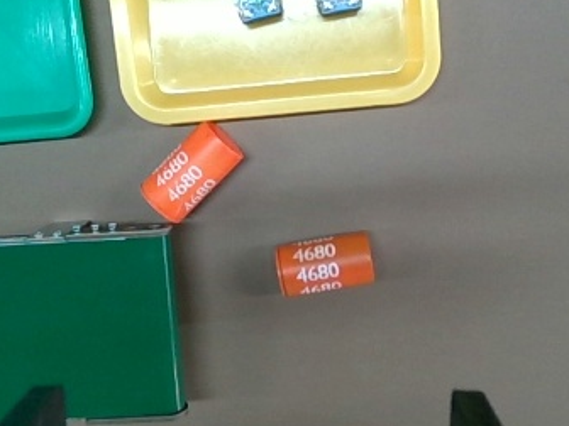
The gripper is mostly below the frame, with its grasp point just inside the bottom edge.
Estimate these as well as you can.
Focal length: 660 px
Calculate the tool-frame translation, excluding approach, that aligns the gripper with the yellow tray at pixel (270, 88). You'd move 1.7 cm left and 8.1 cm up.
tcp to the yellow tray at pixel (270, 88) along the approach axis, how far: Close to 41.1 cm.
